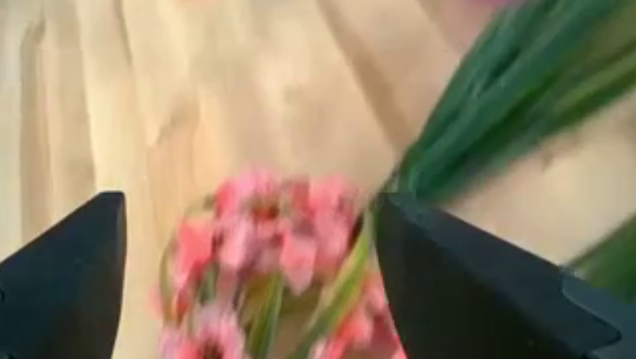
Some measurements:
true distance the spot at pixel (343, 201) to the pink spray at (258, 268): 1.6 inches.
the pink spray at (258, 268) camera distance: 9.7 inches.
the spot at pixel (119, 358) depth (from camera): 11.6 inches.
the spot at pixel (434, 270)/the spot at pixel (343, 201) farther from lens: The spot at pixel (343, 201).
the spot at pixel (619, 252) distance to camera: 7.8 inches.
